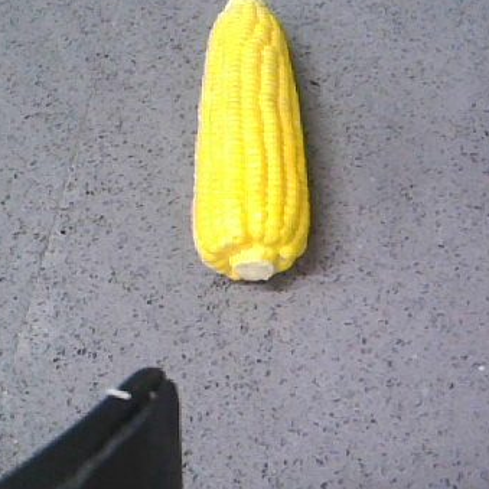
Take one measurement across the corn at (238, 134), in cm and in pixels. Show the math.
True span ≈ 4.8 cm
Opposite edges: (198, 134), (302, 134)
Apparent span = 302 - 198 = 104 px
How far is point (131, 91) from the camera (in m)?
0.396
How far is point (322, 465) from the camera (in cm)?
27.8
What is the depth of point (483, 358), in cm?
30.2
